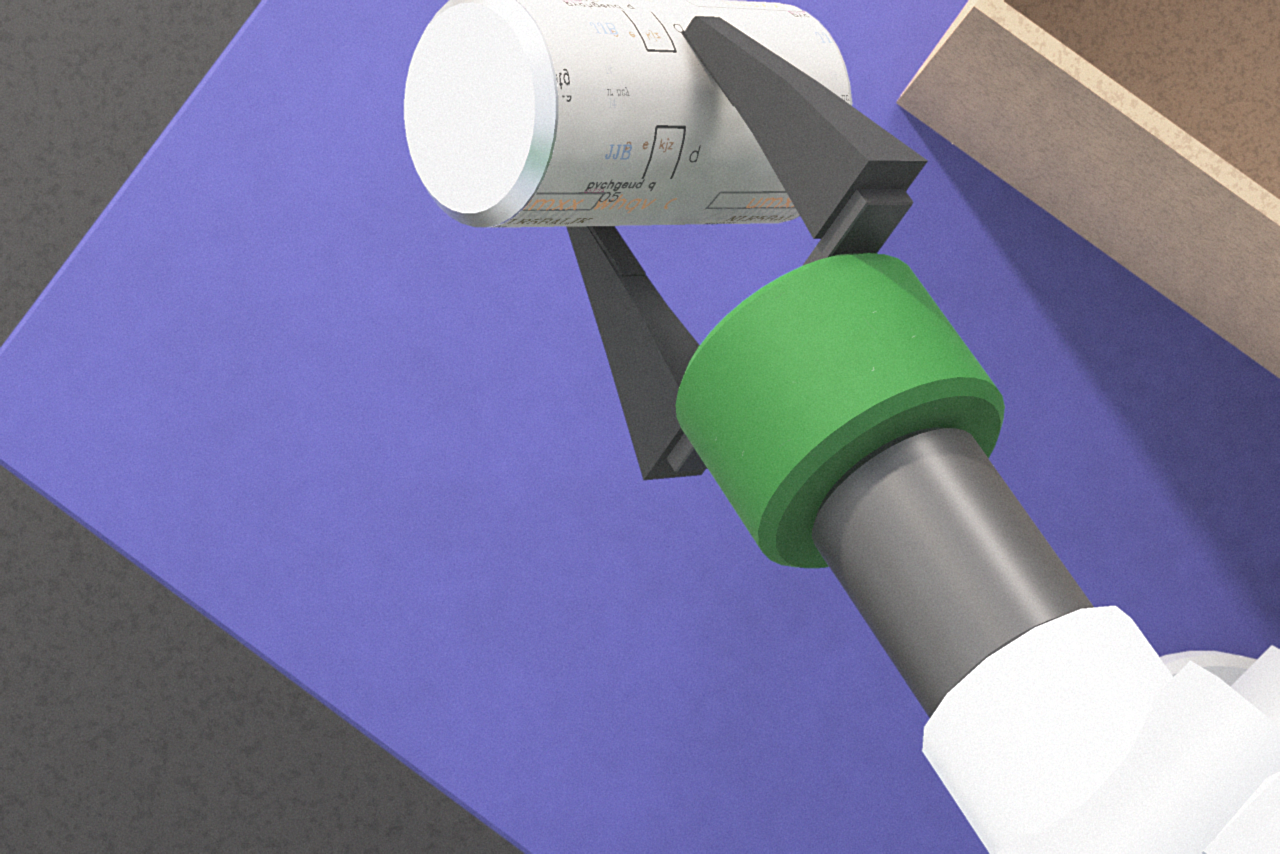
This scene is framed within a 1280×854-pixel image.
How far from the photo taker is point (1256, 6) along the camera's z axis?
1136 mm

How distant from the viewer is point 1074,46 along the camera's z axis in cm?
113.4

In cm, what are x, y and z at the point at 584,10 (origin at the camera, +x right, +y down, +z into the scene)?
(-1.5, -11.5, 83.4)

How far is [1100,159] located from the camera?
39.15 inches

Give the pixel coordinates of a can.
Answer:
(596, 113)

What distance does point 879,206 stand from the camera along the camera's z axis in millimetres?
797

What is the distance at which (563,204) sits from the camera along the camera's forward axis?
833 millimetres

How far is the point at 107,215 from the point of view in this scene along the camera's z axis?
1.127 m

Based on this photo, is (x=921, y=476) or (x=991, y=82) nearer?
(x=921, y=476)

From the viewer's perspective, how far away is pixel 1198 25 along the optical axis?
1136 millimetres

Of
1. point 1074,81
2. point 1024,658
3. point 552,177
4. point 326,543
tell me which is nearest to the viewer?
point 1024,658

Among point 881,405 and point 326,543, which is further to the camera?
point 326,543

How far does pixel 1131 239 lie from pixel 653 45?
0.978 feet

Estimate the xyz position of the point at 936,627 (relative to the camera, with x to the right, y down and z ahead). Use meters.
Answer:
(0.075, 0.051, 0.762)

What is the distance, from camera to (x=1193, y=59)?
113.5cm

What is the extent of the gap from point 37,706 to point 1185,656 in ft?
3.285

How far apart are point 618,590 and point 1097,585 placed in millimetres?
180

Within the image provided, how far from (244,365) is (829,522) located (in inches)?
15.57
